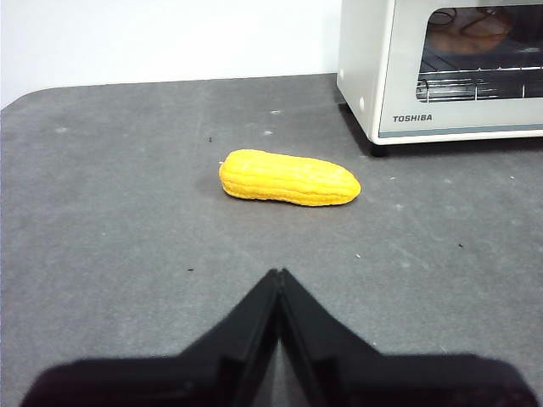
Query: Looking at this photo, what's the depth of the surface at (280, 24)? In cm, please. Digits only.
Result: 68.5
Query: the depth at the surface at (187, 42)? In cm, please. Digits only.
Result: 68.8
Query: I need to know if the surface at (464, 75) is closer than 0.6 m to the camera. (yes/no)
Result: Yes.
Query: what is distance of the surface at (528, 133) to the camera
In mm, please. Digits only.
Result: 415
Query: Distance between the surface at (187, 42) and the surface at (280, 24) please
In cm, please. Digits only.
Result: 16.9
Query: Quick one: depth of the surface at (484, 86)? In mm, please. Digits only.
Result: 387
